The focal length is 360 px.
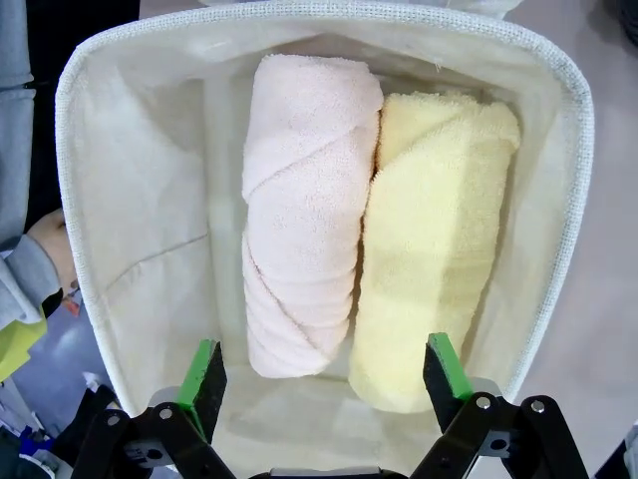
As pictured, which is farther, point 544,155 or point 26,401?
point 26,401

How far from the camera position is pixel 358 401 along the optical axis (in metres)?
0.298

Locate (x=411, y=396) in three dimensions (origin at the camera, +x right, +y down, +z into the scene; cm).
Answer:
(6.3, 10.2, 22.5)

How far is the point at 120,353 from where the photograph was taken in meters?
0.185

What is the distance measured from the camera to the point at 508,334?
0.158 m

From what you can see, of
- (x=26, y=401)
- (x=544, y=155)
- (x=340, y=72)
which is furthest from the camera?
(x=26, y=401)

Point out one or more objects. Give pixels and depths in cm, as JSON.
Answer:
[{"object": "pale pink towel", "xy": [299, 219], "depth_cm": 19.4}, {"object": "pale yellow towel", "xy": [429, 248], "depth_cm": 18.9}]

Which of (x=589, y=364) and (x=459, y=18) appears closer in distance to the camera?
(x=459, y=18)

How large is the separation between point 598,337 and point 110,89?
423 mm

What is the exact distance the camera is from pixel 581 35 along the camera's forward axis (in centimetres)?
18.0

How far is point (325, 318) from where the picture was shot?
0.223 meters

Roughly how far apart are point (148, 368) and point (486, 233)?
0.233m

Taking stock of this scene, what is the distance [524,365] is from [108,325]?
20.9cm

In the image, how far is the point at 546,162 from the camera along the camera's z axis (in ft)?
0.414

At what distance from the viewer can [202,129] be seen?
0.246 metres

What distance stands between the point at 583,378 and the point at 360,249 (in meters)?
0.288

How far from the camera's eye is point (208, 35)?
0.403 feet

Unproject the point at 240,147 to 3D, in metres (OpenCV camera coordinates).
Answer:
(-0.057, -0.071, 0.252)
